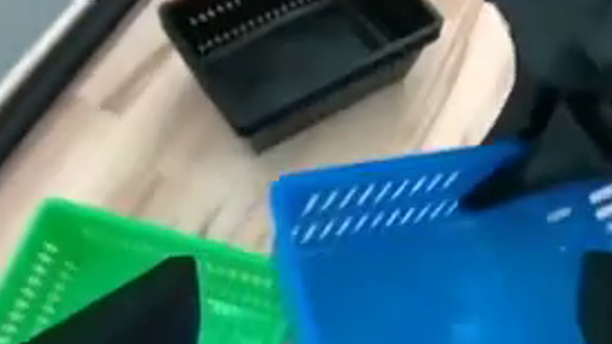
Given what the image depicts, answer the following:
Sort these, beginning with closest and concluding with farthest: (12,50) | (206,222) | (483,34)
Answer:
(206,222), (483,34), (12,50)

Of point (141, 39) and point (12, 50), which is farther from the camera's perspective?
point (12, 50)

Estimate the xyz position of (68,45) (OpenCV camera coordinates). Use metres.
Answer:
(-0.171, -0.091, 0.523)

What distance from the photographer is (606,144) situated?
239 mm

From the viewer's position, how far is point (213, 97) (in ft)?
1.508

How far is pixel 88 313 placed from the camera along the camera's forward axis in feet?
0.279

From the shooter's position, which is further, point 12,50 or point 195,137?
point 12,50

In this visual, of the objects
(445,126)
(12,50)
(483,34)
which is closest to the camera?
(445,126)

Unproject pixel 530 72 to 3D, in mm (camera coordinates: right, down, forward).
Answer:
(79, -35, 252)

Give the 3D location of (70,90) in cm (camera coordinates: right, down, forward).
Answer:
(-16.8, -5.9, 51.9)

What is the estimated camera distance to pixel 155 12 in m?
0.555

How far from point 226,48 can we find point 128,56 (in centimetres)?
7.4

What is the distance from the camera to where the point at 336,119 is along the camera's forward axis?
511 millimetres

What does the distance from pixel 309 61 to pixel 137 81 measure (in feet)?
0.409

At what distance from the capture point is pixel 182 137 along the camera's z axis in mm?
502

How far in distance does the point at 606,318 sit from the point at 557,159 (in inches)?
6.58

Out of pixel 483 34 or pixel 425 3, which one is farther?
pixel 483 34

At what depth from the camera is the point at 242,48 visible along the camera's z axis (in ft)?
1.730

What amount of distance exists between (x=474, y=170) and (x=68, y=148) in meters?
0.318

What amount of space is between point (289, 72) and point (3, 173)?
0.674 ft

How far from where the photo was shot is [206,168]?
490mm

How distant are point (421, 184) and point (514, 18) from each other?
69 mm

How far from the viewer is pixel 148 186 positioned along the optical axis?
483 mm
